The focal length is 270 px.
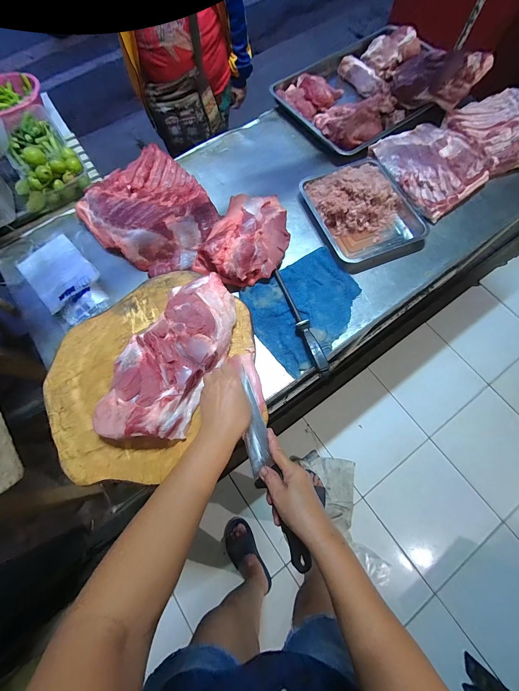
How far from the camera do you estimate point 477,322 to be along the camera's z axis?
141.8cm

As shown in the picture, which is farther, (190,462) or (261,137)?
(261,137)

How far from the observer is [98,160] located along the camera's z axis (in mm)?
1834

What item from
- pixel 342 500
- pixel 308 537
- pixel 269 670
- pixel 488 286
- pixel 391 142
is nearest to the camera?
pixel 308 537

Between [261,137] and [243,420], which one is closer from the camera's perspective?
[243,420]

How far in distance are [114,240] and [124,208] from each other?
0.09 metres

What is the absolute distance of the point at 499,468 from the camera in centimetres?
119.0

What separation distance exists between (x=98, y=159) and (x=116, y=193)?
154.3 cm

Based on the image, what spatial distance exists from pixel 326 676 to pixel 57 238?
1.05 meters

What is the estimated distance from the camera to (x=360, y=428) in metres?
1.21

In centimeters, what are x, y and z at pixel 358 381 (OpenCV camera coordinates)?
(45.7, 16.6, 127.1)

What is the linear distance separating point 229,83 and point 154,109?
12.19 inches

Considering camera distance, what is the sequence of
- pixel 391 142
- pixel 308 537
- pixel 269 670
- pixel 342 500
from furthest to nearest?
pixel 342 500
pixel 391 142
pixel 269 670
pixel 308 537

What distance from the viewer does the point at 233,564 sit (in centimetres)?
101.7

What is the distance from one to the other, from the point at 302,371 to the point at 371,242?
40.7cm

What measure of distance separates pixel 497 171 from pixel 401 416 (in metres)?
0.93

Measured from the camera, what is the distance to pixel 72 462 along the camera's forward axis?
466 millimetres

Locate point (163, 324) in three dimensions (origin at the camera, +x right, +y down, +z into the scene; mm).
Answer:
(-177, -38, 503)

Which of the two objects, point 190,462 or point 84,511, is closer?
point 190,462

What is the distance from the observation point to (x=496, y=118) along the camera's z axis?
0.78 meters

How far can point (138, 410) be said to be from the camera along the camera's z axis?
0.44 metres

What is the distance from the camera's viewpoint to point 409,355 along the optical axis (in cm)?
128.4

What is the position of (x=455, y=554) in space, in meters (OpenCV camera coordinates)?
(0.769, 0.819, 1.077)
